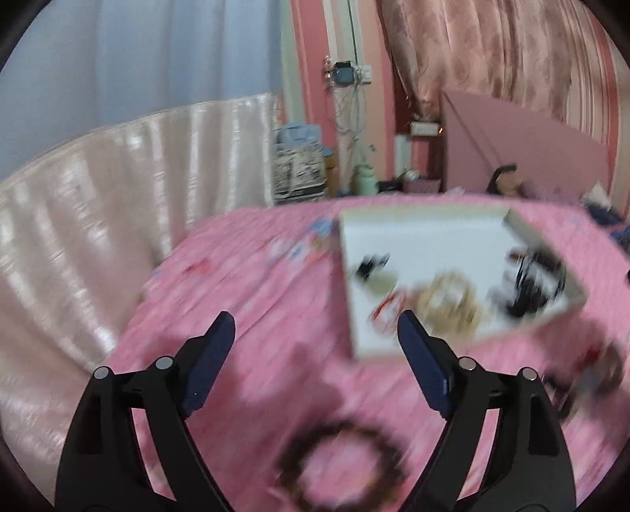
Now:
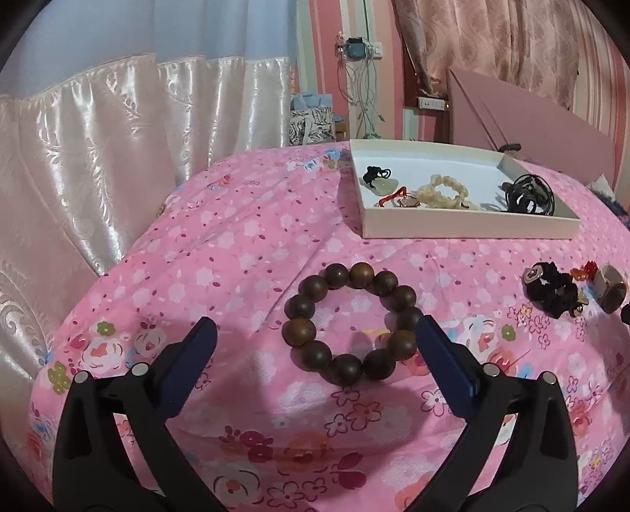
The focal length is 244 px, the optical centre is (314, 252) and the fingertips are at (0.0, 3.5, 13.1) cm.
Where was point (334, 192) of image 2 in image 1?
[323, 294]
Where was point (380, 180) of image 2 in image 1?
[377, 271]
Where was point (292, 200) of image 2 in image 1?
[275, 320]
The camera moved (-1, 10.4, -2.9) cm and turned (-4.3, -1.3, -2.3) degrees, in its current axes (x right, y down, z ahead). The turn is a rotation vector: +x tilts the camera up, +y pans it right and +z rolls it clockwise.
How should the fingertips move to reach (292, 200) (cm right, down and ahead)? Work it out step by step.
In image 1: (275, 320)
Lens distortion: small
With the camera's turn undone = (275, 320) rotated by (4.3, 1.3, 2.3) degrees = (279, 299)
Shift in y = 299 - 200 = 99 px
Pixels from centre = 299 - 252 = 47 px
Depth = (focal length × move down - pixels from centre × move ahead) / shift = (244 × 10.4 - 47 × (-2.9)) / 99 = (2537.6 - (-136.3)) / 99 = 2673.9 / 99 = 27.0 cm
Right of the camera = (x - centre x) × depth / focal length = (292 - 314) × 27.0 / 244 = -2.4 cm
Down from the camera = (y - centre y) × depth / focal length = (200 - 252) × 27.0 / 244 = -5.8 cm
From the fingertips = (right, down, depth) - fingertips = (-2.4, -5.8, 27.0) - (0.0, 3.5, 13.1) = (-2.4, -9.3, 13.9) cm
Between the fingers? no
